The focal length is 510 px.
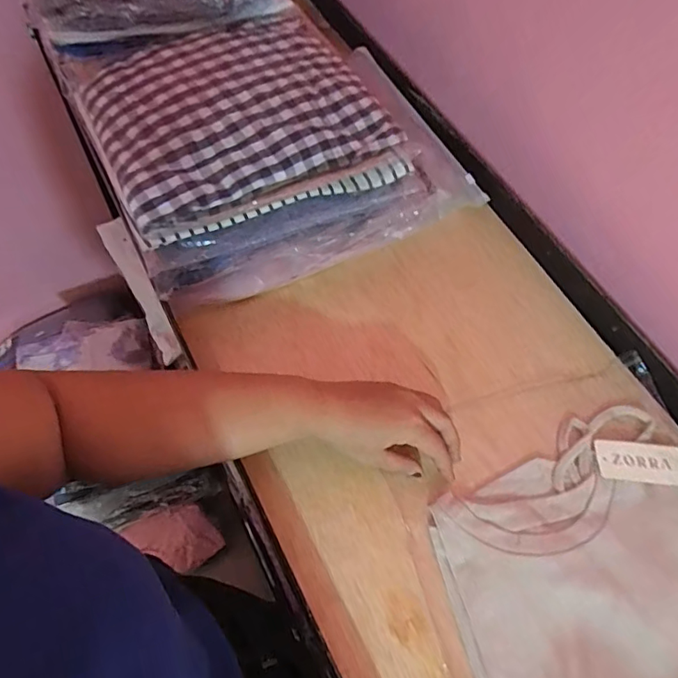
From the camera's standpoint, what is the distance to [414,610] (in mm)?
407

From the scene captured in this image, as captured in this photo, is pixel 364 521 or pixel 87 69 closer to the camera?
pixel 364 521

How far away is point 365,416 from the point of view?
16.03 inches

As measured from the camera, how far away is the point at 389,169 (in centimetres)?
50.9

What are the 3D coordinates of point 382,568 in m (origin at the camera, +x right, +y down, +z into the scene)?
(0.036, 0.189, 0.419)

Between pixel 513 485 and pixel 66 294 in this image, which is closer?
pixel 513 485

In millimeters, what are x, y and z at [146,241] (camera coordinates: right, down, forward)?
(-171, -87, 443)

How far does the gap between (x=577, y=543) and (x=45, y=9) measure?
2.281ft

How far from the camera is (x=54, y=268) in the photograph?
119.6 centimetres

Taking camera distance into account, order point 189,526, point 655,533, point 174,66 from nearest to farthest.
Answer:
1. point 655,533
2. point 174,66
3. point 189,526

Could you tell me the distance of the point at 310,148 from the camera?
1.531 ft

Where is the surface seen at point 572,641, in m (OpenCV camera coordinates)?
(0.177, 0.231, 0.396)

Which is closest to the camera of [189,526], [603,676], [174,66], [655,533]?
[603,676]

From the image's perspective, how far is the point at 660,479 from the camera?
46.7 cm

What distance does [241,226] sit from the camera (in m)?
0.481

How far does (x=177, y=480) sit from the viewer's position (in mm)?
1101

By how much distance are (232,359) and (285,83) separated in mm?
274

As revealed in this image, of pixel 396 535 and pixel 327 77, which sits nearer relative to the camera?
pixel 396 535

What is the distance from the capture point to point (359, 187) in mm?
513

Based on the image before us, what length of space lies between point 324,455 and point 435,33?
650mm

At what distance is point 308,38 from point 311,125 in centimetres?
12.9

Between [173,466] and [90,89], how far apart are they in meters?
0.366

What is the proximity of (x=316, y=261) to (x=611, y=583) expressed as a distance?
38.8 cm
